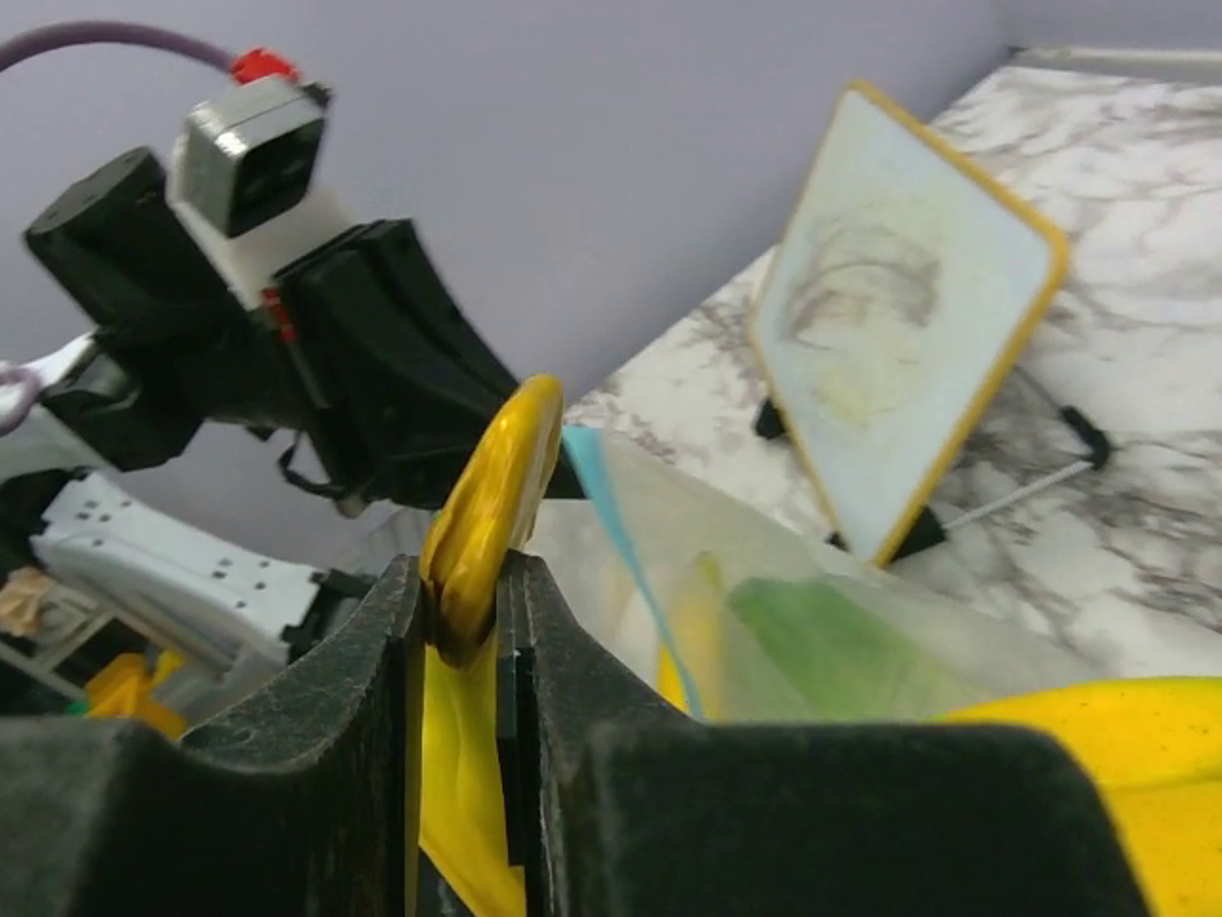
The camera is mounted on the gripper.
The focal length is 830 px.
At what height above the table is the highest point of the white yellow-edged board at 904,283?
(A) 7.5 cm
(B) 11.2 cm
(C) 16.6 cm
C
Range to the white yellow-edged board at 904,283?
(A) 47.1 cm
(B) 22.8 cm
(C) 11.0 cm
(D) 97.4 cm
A
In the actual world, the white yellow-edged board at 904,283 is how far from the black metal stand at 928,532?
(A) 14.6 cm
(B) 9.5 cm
A
